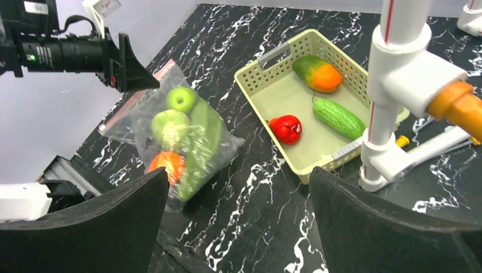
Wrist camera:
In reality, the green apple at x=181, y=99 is 67 mm wide.
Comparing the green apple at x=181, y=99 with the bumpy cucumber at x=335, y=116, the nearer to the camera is the bumpy cucumber.
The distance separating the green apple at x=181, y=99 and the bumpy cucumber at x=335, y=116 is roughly 329 mm.
